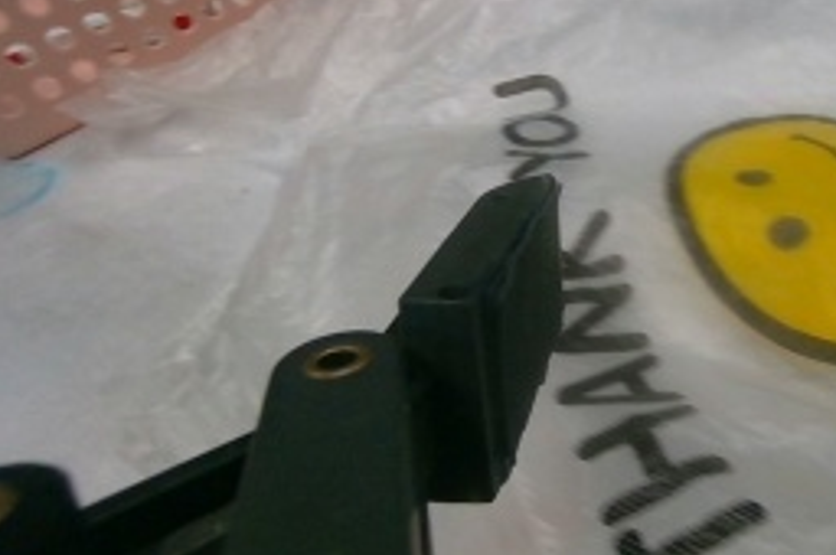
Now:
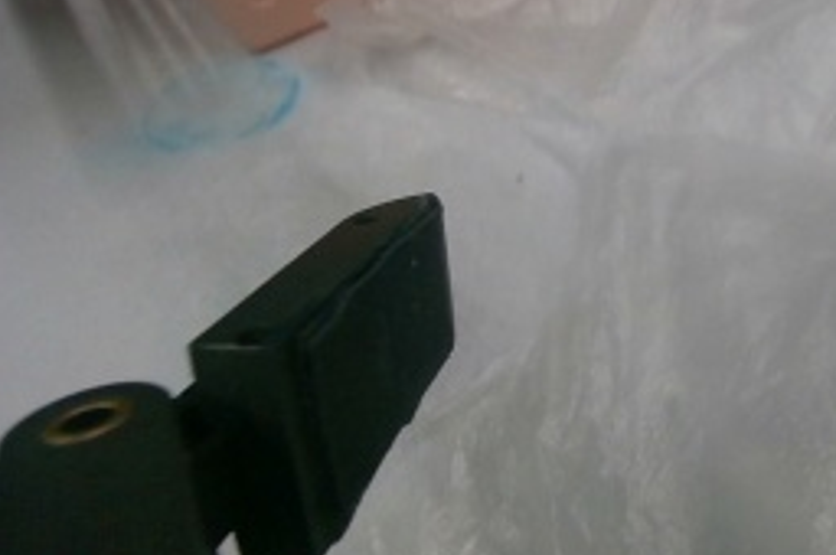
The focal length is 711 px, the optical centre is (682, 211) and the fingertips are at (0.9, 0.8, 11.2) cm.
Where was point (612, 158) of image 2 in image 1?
[306, 155]
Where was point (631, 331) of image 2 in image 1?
[311, 245]
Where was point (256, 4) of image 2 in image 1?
[6, 117]
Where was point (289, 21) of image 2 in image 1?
[39, 126]
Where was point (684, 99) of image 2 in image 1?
[361, 107]
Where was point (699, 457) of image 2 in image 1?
[354, 297]
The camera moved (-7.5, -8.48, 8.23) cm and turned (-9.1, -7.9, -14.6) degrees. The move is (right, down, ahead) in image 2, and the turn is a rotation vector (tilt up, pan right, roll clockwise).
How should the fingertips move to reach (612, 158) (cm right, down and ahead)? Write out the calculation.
Same point in image 1: (306, 155)
Lens distortion: small
With the camera's turn undone = (306, 155) rotated by (9.1, 7.9, 14.6) degrees = (451, -33)
Shift in y = -33 - 158 = -191 px
Pixels from centre = -33 - 211 = -244 px
Depth = (focal length * move down - pixels from centre * move ahead) / shift = (711 * (-8.48) - (-244) * 8.23) / (-191) = (-6029.28 - (-2008.12)) / (-191) = -4021.16 / (-191) = 21.1 cm
Right of the camera = (x - centre x) * depth / focal length = (612 - 682) * 21.1 / 711 = -2.1 cm
Down from the camera = (y - centre y) * depth / focal length = (158 - 211) * 21.1 / 711 = -1.6 cm
Offset = (right, down, depth) - fingertips = (-2.1, -1.6, 21.1) - (0.9, 0.8, 11.2) = (-3.0, -2.4, 9.9) cm
Between the fingers? no
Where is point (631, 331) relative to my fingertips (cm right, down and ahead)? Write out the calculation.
Same point in image 1: (311, 245)
Lens distortion: small
With the camera's turn undone = (311, 245) rotated by (9.1, 7.9, 14.6) degrees = (440, 55)
Shift in y = 55 - 331 = -276 px
Pixels from centre = 55 - 211 = -156 px
Depth = (focal length * move down - pixels from centre * move ahead) / shift = (711 * (-8.48) - (-156) * 8.23) / (-276) = (-6029.28 - (-1283.88)) / (-276) = -4745.4 / (-276) = 17.2 cm
Right of the camera = (x - centre x) * depth / focal length = (631 - 682) * 17.2 / 711 = -1.2 cm
Down from the camera = (y - centre y) * depth / focal length = (331 - 211) * 17.2 / 711 = 2.9 cm
Offset = (right, down, depth) - fingertips = (-1.2, 2.9, 17.2) - (0.9, 0.8, 11.2) = (-2.1, 2.1, 6.0) cm
Between the fingers? no
